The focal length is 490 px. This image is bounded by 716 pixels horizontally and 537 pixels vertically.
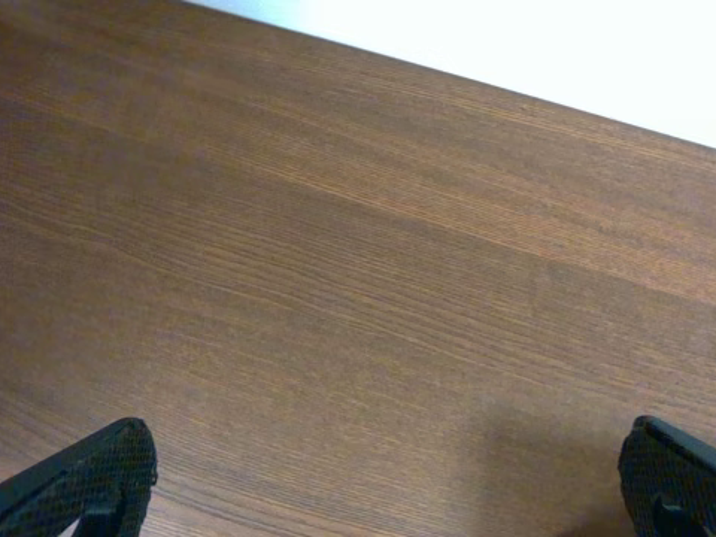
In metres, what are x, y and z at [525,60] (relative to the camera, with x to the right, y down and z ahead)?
(0.147, -0.182, 0.411)

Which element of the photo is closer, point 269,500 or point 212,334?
point 269,500

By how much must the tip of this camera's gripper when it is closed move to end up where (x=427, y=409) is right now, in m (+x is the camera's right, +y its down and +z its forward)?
(0.048, 0.077, 0.283)

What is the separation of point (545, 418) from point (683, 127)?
0.288m

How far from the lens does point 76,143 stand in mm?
450

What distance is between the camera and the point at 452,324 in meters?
0.393

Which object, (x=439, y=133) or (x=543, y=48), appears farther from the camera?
(x=439, y=133)

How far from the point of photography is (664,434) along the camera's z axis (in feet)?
0.258

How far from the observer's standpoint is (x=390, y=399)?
38.1 cm

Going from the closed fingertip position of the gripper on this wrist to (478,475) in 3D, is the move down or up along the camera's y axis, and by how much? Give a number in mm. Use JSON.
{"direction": "down", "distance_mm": 125}

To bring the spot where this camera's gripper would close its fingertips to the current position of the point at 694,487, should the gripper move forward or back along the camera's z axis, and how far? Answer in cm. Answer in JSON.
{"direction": "back", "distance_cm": 2.6}

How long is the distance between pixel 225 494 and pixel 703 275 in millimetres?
430

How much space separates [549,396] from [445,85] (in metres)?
0.291

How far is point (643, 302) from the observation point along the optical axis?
389 millimetres

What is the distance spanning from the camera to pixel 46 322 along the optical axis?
411 millimetres

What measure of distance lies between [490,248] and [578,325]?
0.097 meters

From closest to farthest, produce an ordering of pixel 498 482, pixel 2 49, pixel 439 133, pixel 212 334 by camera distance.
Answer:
1. pixel 498 482
2. pixel 212 334
3. pixel 439 133
4. pixel 2 49

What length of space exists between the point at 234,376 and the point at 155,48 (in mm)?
317

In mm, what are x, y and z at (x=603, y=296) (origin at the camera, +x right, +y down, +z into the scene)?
(208, 23, 393)

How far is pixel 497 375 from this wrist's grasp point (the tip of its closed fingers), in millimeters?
310

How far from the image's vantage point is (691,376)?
373 millimetres

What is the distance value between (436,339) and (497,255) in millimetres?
89

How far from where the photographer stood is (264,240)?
1.375ft

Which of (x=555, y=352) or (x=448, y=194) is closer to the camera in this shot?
(x=555, y=352)

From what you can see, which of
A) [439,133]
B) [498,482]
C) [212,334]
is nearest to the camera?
[498,482]

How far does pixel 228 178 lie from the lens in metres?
0.435

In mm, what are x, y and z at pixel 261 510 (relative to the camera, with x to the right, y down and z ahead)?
(-71, 181, 367)
